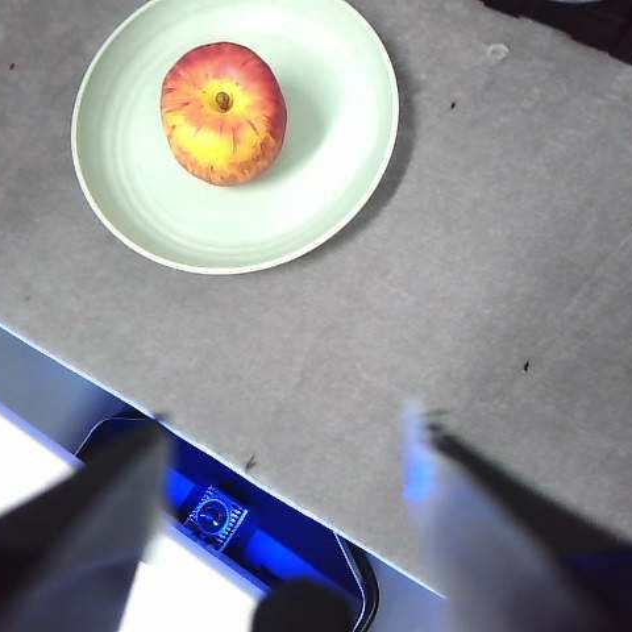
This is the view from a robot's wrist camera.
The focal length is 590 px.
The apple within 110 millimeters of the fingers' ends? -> no
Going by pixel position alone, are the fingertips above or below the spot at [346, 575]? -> above
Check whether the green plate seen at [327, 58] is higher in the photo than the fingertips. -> yes
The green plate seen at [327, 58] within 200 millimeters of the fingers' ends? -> no
